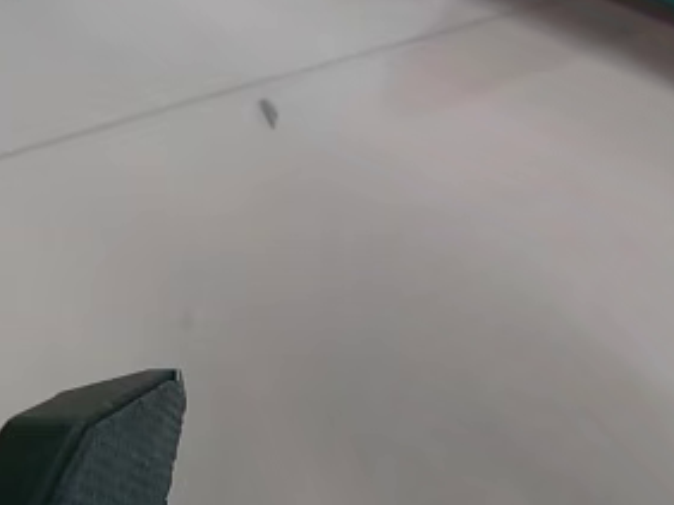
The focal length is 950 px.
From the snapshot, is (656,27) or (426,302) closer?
(426,302)

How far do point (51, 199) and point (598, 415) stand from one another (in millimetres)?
117

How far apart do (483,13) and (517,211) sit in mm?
94

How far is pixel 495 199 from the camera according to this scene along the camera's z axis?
0.720 ft

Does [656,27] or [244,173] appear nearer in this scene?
[244,173]

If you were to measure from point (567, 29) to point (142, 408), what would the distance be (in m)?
0.228

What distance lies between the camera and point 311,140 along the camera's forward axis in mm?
226

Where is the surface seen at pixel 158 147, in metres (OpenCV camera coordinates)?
(-0.039, -0.023, 0.216)

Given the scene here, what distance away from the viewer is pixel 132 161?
211 millimetres

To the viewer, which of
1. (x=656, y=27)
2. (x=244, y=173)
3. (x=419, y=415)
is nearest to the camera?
(x=419, y=415)

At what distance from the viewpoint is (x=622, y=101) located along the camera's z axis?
0.261 metres

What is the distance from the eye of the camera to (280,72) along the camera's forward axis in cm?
24.7

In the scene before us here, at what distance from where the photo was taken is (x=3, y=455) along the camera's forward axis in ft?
0.249

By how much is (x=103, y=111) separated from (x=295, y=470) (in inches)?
4.21

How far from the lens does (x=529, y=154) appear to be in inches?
9.27

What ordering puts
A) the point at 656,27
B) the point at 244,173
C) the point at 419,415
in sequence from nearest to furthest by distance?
the point at 419,415
the point at 244,173
the point at 656,27

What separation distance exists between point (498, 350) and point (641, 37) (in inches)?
5.92

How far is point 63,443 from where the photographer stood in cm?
7.7

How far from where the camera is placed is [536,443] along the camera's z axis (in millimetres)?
164

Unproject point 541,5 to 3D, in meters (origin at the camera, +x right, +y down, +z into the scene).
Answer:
(0.063, -0.075, 0.294)

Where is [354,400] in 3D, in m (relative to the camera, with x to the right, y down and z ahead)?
(0.003, 0.027, 0.168)

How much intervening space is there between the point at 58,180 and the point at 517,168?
10.5 centimetres
